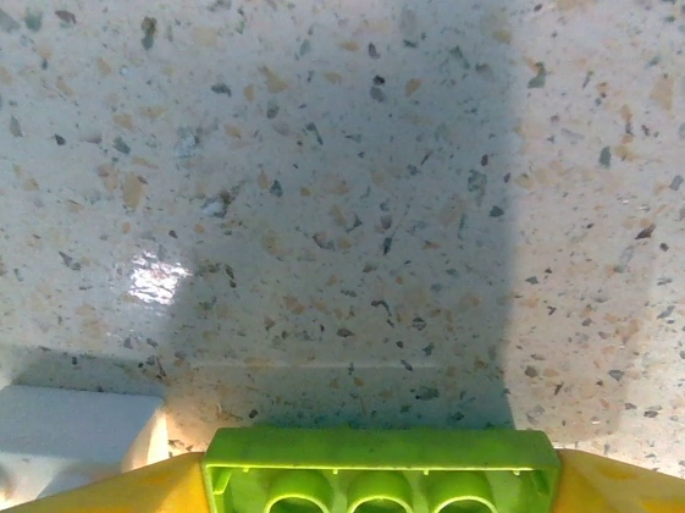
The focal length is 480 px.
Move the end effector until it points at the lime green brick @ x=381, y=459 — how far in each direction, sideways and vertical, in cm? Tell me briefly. Shift 0.0 cm right and 0.8 cm up.
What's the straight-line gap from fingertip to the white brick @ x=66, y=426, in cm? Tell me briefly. I estimate 6.0 cm.
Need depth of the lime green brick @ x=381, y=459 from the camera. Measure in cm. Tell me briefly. The depth is 8.6 cm.
